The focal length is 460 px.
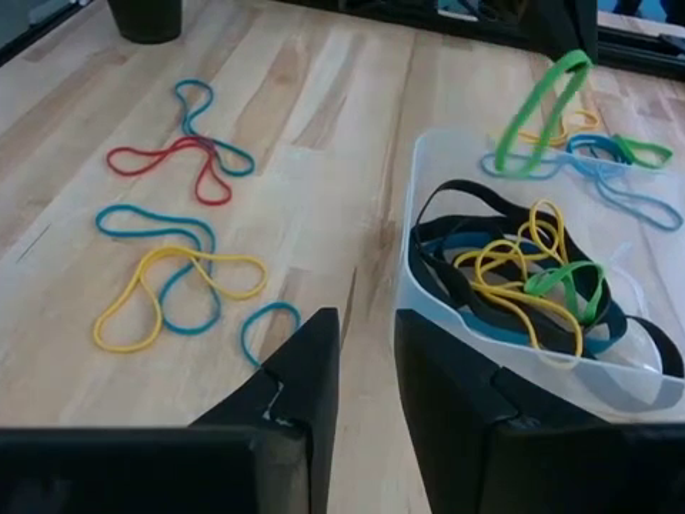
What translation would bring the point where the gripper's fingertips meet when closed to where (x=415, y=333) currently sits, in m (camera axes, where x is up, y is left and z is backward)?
(0.003, -0.007, 0.017)

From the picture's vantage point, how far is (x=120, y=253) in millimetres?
301

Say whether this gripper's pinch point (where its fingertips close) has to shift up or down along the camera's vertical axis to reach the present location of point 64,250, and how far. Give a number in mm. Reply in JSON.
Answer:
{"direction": "up", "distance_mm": 23}

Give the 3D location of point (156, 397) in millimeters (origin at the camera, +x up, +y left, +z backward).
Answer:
(-75, 100, -244)

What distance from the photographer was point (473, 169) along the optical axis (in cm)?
40.9

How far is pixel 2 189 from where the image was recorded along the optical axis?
325mm

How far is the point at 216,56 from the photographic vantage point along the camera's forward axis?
47.9 centimetres

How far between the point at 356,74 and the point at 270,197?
0.212m

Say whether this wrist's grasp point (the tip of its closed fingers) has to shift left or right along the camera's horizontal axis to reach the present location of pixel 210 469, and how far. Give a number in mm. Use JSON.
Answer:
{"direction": "left", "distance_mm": 17}

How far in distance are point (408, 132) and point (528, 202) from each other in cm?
12.5

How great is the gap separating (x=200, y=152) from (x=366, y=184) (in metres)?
0.138

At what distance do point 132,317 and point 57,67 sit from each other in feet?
1.004

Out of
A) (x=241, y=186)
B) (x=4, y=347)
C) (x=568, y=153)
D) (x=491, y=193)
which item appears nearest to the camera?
(x=4, y=347)

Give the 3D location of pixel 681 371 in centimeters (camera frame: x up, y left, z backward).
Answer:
(-6.6, -19.5, -27.0)

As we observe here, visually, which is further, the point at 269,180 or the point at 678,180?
the point at 678,180

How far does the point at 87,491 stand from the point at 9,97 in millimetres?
478

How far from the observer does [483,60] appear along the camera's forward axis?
54.5cm

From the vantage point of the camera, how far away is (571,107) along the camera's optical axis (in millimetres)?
497

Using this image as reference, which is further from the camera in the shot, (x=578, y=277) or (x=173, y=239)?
(x=173, y=239)

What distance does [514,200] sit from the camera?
0.387 meters

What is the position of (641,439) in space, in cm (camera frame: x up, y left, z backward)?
(-1.5, -2.5, -3.8)

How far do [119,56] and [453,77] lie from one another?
349 mm

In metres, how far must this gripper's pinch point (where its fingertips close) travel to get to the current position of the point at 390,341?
0.181

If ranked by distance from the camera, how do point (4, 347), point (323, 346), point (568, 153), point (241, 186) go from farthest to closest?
point (568, 153)
point (241, 186)
point (4, 347)
point (323, 346)

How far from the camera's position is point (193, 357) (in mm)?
262

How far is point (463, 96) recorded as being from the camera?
486 millimetres

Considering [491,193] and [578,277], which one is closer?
[578,277]
